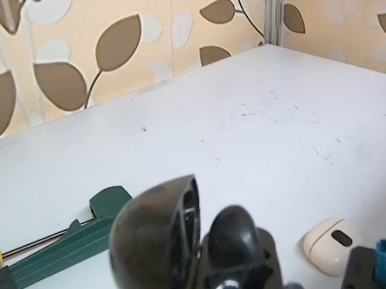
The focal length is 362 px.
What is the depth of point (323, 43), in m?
0.883
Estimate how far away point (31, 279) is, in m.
0.304
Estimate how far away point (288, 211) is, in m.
0.381
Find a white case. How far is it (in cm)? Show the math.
Position in the image: (331, 252)
Edges: (316, 267), (345, 219)
Apparent size = sqrt((345 - 316)^2 + (267 - 219)^2) = 56 px
Physical size ≈ 5.0 cm
Depth = focal length * physical size / apparent size = 362 * 5.0 / 56 = 32.3 cm
